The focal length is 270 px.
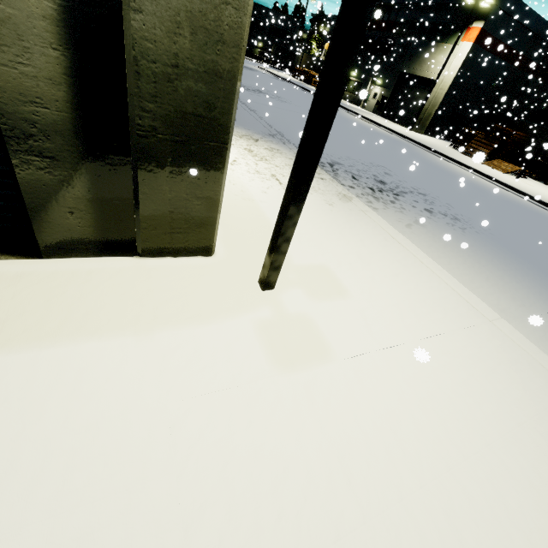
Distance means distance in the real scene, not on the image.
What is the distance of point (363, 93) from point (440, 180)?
1193 centimetres

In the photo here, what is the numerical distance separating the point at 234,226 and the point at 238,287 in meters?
1.50

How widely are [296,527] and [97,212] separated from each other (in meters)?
3.51

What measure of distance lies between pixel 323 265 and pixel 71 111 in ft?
11.7

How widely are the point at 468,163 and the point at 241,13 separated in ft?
75.8

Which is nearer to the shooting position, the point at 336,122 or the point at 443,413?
the point at 443,413

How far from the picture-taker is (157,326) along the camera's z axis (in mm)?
2809

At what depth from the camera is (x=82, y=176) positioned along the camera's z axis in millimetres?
2855

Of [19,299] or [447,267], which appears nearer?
[19,299]

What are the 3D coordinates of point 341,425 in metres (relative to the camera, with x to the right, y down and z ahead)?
(0.62, 1.40, 2.52)

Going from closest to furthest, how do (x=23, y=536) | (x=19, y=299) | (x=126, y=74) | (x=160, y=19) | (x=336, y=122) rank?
(x=23, y=536), (x=160, y=19), (x=126, y=74), (x=19, y=299), (x=336, y=122)

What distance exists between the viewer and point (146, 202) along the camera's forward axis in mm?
3068

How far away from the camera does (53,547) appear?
1.55m

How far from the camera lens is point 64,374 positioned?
88.6 inches

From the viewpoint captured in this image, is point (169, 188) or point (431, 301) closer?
point (169, 188)

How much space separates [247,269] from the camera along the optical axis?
12.9 ft

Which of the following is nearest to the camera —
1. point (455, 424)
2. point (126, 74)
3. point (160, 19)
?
point (160, 19)

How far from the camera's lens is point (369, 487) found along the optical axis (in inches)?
86.3

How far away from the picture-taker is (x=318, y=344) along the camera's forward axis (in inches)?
125

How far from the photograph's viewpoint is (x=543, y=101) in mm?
31859

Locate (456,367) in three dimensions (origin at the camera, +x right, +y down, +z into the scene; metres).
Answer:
(2.33, 1.19, 3.49)

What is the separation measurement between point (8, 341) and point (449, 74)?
35233mm

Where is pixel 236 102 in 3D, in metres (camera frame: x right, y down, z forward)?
(-0.38, -1.74, 2.78)
